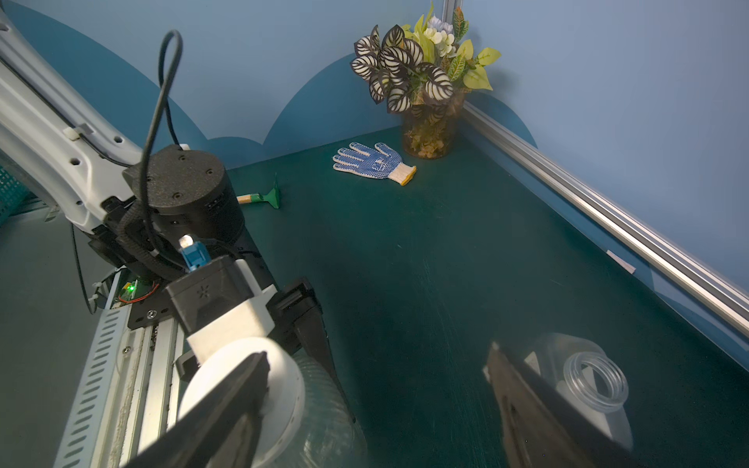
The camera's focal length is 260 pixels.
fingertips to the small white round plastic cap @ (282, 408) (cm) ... 4
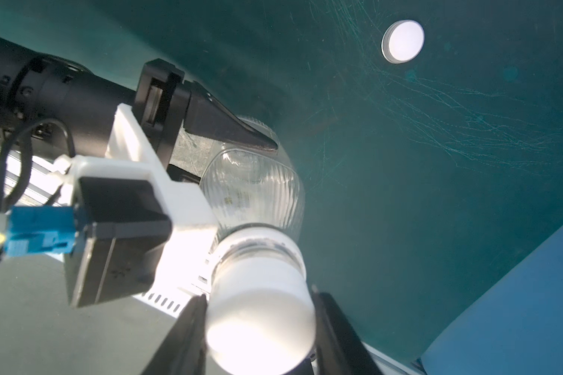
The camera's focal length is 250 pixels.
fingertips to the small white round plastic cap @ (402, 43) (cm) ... 30
